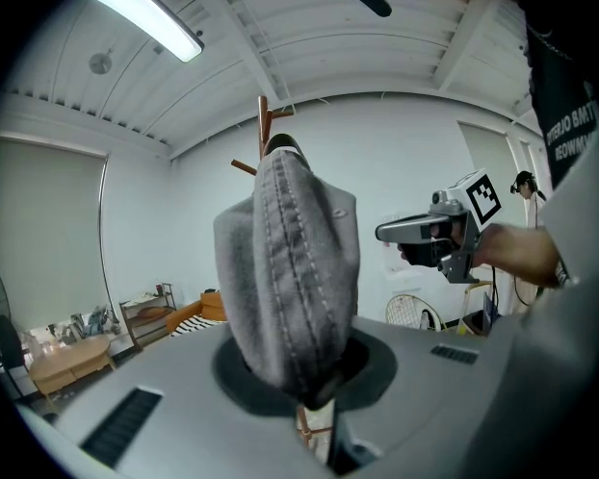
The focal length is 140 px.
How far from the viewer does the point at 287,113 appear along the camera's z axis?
0.415 meters

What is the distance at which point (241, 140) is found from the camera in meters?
1.558

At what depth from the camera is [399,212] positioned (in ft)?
3.787

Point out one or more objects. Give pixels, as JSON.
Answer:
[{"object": "coat rack", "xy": [263, 118]}, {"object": "cap", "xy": [288, 272]}]

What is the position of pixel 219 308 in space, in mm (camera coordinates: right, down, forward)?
(-914, 788, 1443)

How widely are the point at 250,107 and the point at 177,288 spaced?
8.787 ft

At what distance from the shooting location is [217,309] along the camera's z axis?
1438 mm

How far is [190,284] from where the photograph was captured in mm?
1783

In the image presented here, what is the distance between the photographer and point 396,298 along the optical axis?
0.954 m

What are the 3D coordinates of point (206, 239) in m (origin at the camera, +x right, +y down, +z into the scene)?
(-1.207, 0.007, 1.701)

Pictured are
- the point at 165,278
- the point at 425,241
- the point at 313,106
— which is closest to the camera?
the point at 425,241

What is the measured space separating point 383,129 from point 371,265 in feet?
4.646

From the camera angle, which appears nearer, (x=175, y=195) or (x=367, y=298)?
(x=367, y=298)

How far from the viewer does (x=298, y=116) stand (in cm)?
137.1

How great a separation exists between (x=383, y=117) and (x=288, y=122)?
106.5 centimetres

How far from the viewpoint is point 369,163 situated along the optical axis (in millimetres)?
1235

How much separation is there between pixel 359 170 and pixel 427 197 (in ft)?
2.370

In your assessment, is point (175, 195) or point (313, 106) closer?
point (313, 106)
